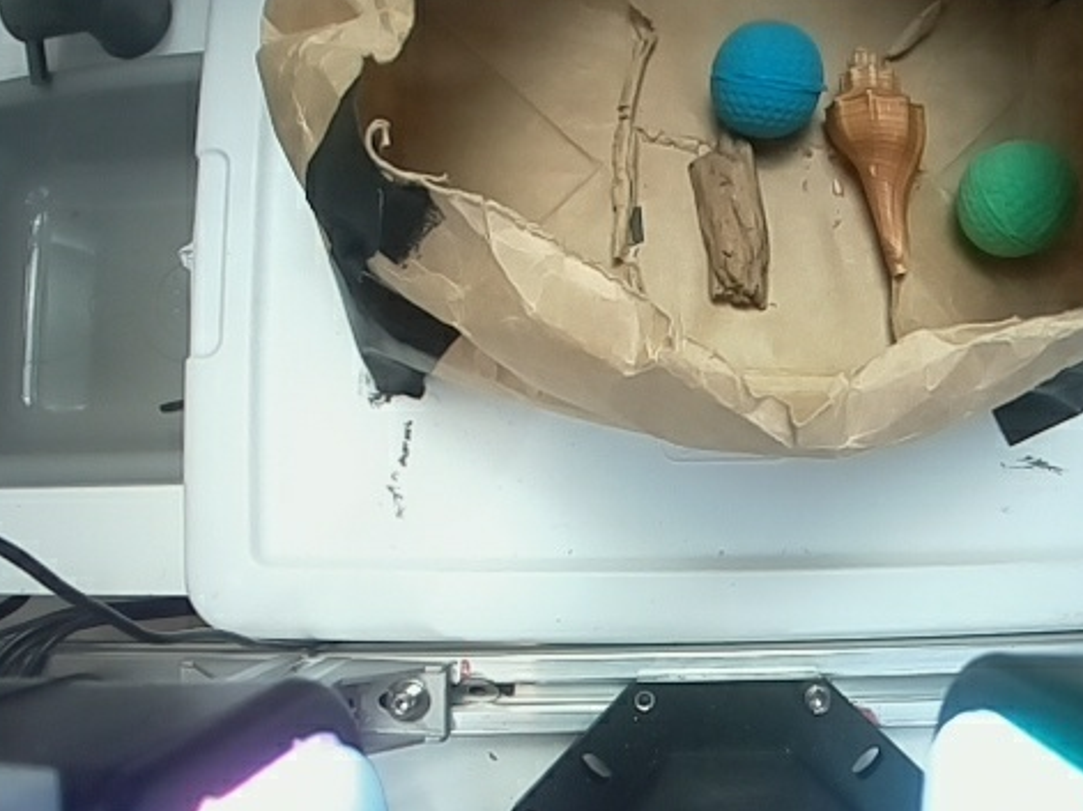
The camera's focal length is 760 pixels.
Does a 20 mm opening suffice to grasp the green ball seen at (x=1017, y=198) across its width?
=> no
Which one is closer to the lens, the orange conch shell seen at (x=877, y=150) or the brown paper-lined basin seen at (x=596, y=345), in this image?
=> the brown paper-lined basin
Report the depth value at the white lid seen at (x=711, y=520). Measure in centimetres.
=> 28.6 cm
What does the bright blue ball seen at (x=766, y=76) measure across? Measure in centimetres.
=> 4.1 cm
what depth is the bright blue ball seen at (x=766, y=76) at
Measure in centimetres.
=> 26.1 cm
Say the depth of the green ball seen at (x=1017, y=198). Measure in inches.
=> 10.0 in
